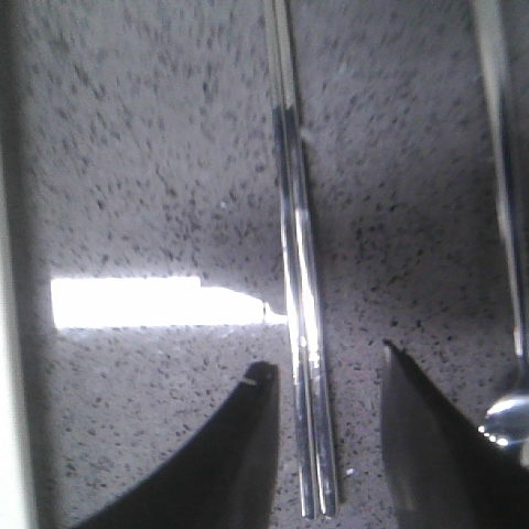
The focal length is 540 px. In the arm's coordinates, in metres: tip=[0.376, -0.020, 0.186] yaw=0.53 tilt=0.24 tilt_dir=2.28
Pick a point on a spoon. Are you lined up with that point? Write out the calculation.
Spoon: pixel (510, 241)
Going straight down, the gripper lands at: (343, 313)
Error right in the image ≈ 0.059 m
Error up in the image ≈ 0.025 m
Image right, in the arm's axes = (cos(yaw), sin(yaw)) = (cos(0.53), sin(0.53)) = (0.863, 0.506)
Image up, in the arm's axes = (-sin(yaw), cos(yaw)) = (-0.506, 0.863)
Move = error right × image right + error up × image up = 0.059 × (0.863, 0.506) + 0.025 × (-0.506, 0.863) = (0.038, 0.051) m
Goal = tip + move = (0.376, -0.020) + (0.038, 0.051) = (0.414, 0.031) m
Distance to move = √(0.038² + 0.051²) = 0.064 m
Lined up (within 0.02 m)? 0.064 ≥ 0.02, so no
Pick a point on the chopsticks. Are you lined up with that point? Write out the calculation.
Chopsticks: pixel (300, 274)
Going straight down, the gripper lands at: (343, 313)
Error right in the image ≈ -0.015 m
Error up in the image ≈ 0.014 m
Image right, in the arm's axes = (cos(yaw), sin(yaw)) = (cos(0.53), sin(0.53)) = (0.863, 0.506)
Image up, in the arm's axes = (-sin(yaw), cos(yaw)) = (-0.506, 0.863)
Move = error right × image right + error up × image up = -0.015 × (0.863, 0.506) + 0.014 × (-0.506, 0.863) = (-0.020, 0.004) m
Goal = tip + move = (0.376, -0.020) + (-0.020, 0.004) = (0.356, -0.016) m
Distance to move = √((-0.020)² + 0.004²) = 0.02040 m
Lined up (within 0.02 m)? 0.02040 ≥ 0.02, so no
